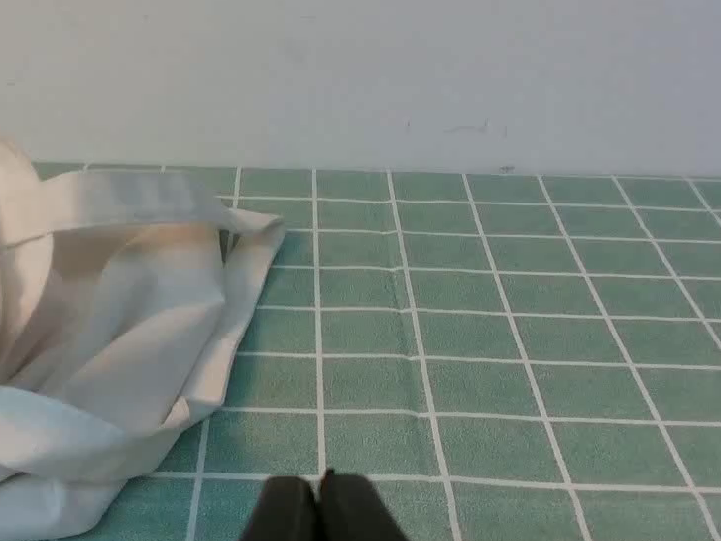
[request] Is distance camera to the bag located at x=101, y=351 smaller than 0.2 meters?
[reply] No.
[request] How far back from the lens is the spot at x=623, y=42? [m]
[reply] 0.553
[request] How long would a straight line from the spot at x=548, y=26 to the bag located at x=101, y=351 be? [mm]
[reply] 339
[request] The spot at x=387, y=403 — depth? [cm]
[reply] 39.1
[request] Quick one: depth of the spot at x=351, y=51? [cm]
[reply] 54.0
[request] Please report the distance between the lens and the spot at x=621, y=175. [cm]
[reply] 61.1
